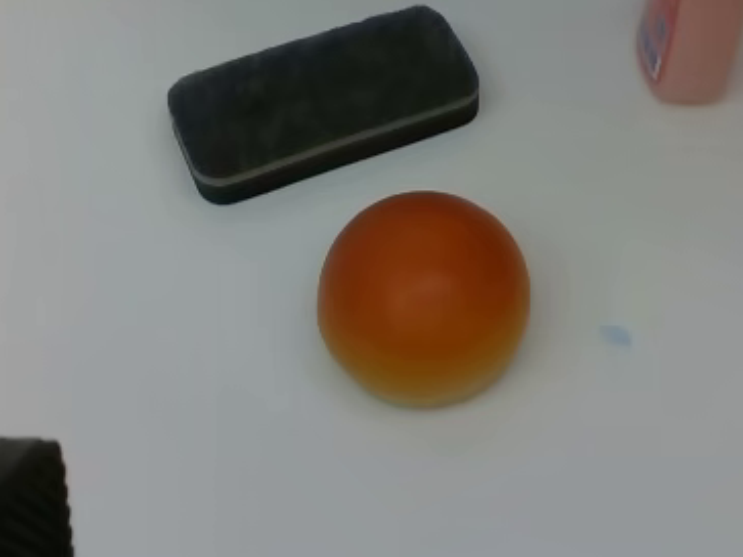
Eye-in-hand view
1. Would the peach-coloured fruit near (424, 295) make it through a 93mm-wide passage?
yep
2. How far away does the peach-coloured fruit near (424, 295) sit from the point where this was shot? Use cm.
37.7
